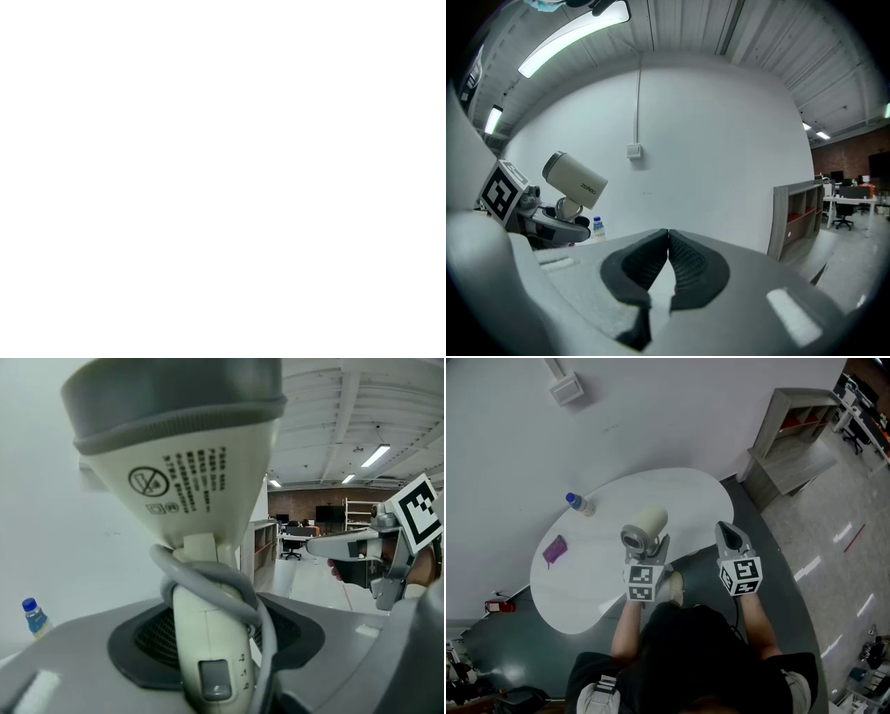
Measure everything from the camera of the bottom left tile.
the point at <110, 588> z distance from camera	0.4 m
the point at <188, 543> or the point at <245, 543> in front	The point at <188, 543>
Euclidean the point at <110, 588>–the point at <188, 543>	0.5 m
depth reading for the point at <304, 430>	1.9 m
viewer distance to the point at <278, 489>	5.8 m
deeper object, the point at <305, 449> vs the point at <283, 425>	The point at <305, 449>
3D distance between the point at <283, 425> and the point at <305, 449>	1.3 m
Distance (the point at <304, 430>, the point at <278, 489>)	4.0 m
